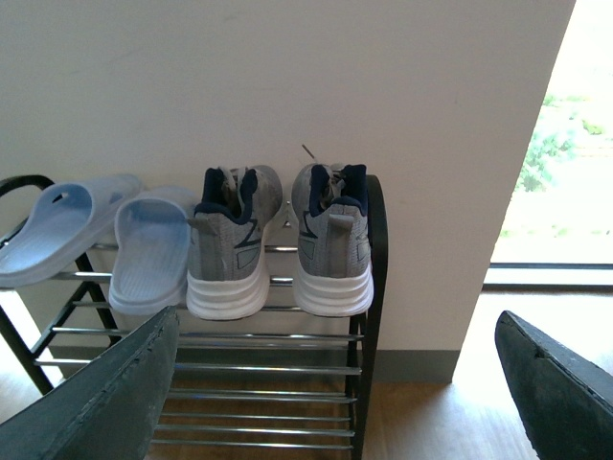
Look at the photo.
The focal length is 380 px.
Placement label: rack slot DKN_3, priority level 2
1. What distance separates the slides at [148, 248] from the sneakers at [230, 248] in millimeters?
~158 mm
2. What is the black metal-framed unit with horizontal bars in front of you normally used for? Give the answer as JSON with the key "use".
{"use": "storing shoes"}
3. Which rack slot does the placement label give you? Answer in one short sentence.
The label gives rack slot DKN_3.
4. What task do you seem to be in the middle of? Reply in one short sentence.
I seem to be arranging or picking up footwear on a rack.
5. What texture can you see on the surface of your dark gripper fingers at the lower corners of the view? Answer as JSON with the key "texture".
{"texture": "ridged"}
